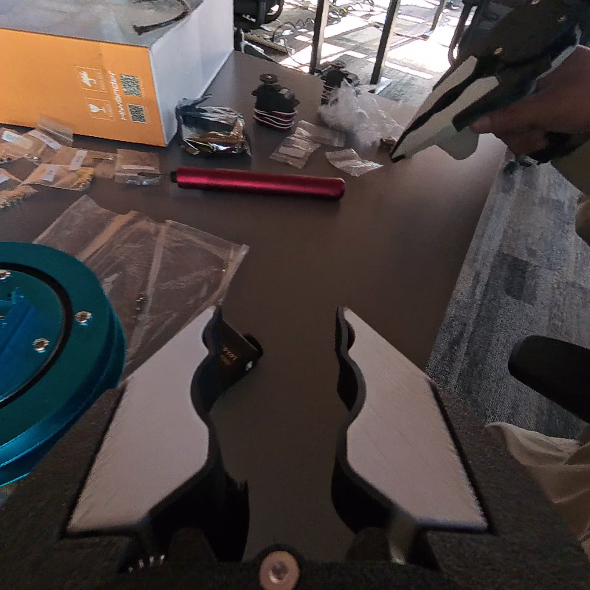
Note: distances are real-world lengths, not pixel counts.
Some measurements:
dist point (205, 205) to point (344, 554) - 30.2 cm
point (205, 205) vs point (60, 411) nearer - Point (60, 411)
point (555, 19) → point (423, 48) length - 369.1 cm
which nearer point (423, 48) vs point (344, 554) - Point (344, 554)
